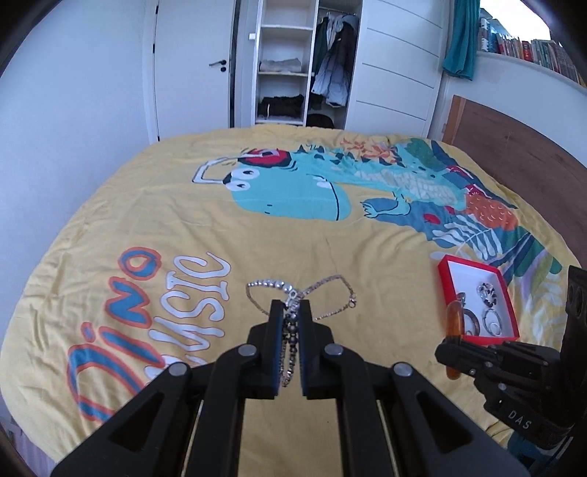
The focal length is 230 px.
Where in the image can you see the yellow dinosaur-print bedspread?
(183,206)

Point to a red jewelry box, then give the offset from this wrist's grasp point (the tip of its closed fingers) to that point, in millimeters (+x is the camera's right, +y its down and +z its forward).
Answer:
(446,279), offset (333, 33, 265)

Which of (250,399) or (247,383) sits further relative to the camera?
(250,399)

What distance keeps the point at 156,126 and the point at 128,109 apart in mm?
416

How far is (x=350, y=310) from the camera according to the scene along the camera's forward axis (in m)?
0.36

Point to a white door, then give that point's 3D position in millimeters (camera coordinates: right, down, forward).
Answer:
(191,66), at (-861, -1569, 1337)

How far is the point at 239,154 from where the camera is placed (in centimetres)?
80.8

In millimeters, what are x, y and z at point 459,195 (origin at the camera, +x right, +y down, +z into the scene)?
(693, -212, 715)

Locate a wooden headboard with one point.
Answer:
(521, 147)

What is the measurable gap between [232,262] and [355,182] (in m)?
0.48

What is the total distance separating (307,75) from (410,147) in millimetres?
866

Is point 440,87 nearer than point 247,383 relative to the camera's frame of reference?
No

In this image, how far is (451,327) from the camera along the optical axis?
0.14 metres

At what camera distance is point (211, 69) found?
4.475 ft

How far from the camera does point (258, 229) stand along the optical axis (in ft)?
1.59

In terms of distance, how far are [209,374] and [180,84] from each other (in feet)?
7.46

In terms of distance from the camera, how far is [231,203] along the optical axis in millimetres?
548

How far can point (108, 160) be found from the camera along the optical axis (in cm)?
129.0

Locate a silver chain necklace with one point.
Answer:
(292, 304)

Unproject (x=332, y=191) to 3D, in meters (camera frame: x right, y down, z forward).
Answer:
(0.121, -0.164, 0.636)

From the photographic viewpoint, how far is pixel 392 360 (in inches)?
11.50

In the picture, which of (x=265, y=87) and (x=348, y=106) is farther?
(x=265, y=87)

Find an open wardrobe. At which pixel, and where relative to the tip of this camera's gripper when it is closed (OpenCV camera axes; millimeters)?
(290, 66), offset (-2, -1324, 1095)
